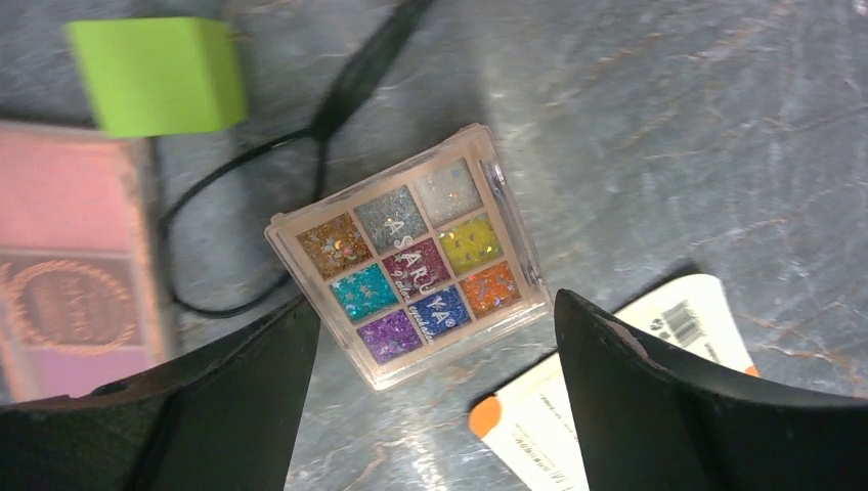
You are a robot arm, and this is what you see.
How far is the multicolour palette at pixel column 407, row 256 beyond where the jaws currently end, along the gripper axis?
6 mm.
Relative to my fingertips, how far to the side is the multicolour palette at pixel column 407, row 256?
8 mm to the left.
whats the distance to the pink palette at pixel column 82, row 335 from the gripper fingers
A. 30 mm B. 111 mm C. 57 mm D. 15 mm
B
